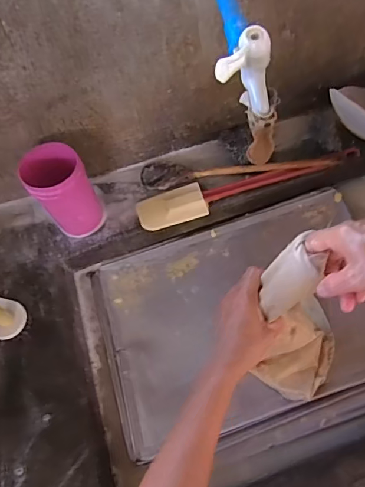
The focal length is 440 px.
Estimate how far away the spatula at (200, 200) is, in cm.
75.7
